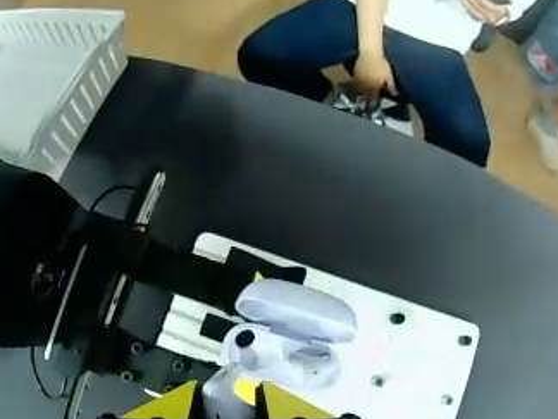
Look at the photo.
What is the distance between the camera and point column 314, row 264?
A) 172.3 centimetres B) 100.1 centimetres C) 33.8 centimetres D) 58.1 centimetres
Answer: C) 33.8 centimetres
For point column 190, row 185 and point column 202, row 330, how much farther from the camera is the first?
A) 1.9 centimetres B) 3.8 centimetres C) 7.6 centimetres D) 1.0 centimetres
Answer: C) 7.6 centimetres
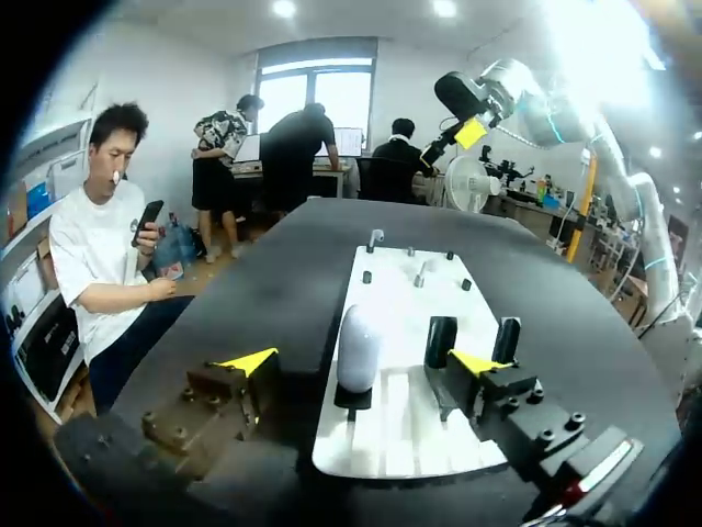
What is the distance between the camera and point column 410, row 413?
A) 8.9 centimetres B) 12.5 centimetres
Answer: B) 12.5 centimetres
For point column 406, row 137 and point column 397, row 419, how much farther from the camera is the first?
A) 108.7 centimetres B) 158.1 centimetres C) 51.5 centimetres D) 74.8 centimetres
Answer: B) 158.1 centimetres
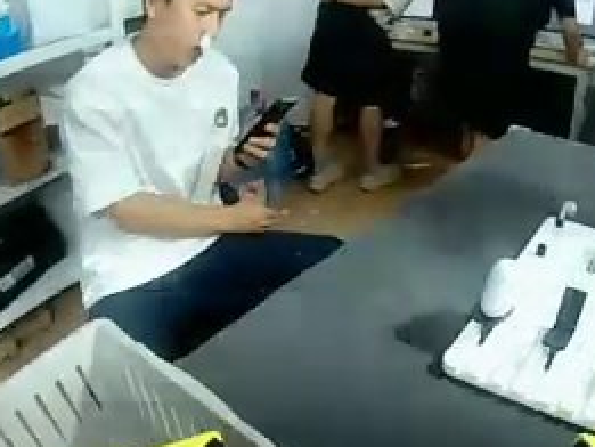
What is the distance between the camera and point column 473, row 172?
A) 69.4 centimetres B) 41.3 centimetres C) 24.6 centimetres
Answer: A) 69.4 centimetres
For point column 149, row 226 and point column 488, row 382, how much farther from the camera is the first?
A) 66.0 centimetres B) 6.3 centimetres C) 30.1 centimetres D) 13.7 centimetres
Answer: A) 66.0 centimetres
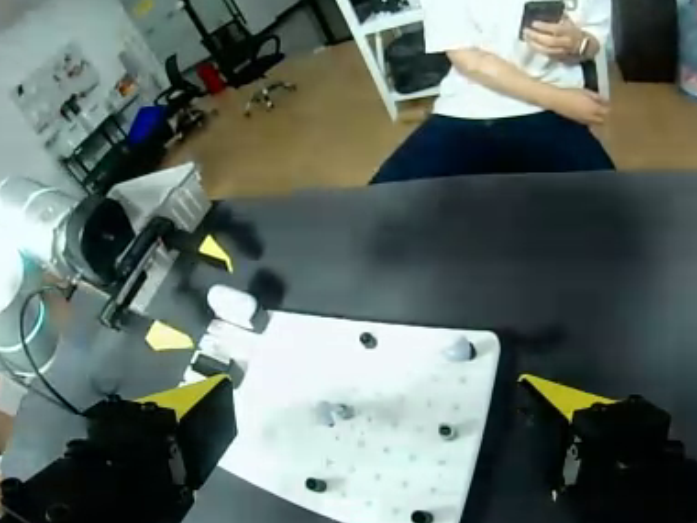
What is the distance between the camera and point column 265, row 89?
A) 309.6 centimetres B) 179.0 centimetres C) 535.6 centimetres
Answer: A) 309.6 centimetres
For point column 354, row 316 and point column 589, row 369, how much farther from the camera is the first?
A) 12.4 centimetres B) 43.9 centimetres C) 23.3 centimetres D) 82.4 centimetres
Answer: A) 12.4 centimetres
